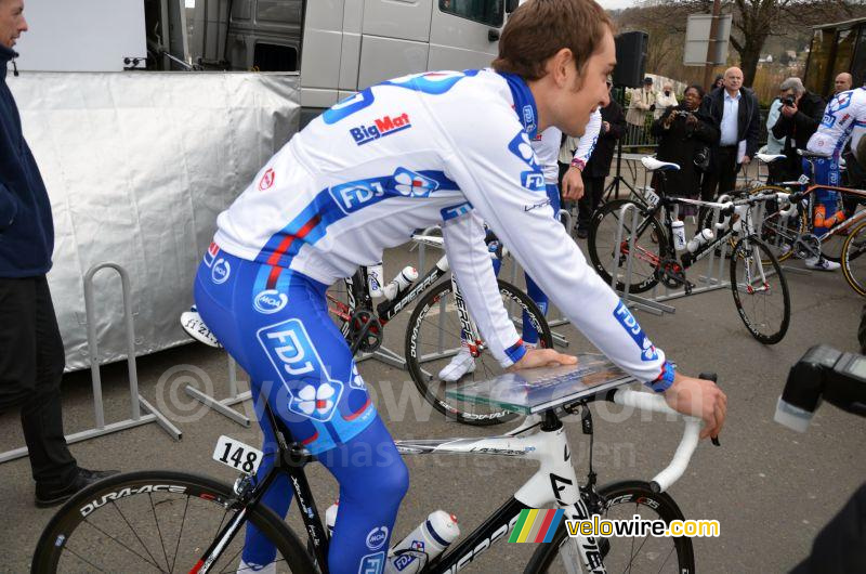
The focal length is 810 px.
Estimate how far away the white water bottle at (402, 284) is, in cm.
450.8
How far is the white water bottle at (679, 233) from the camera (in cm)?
709.4
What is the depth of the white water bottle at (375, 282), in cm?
444.5
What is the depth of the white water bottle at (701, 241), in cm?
713.3
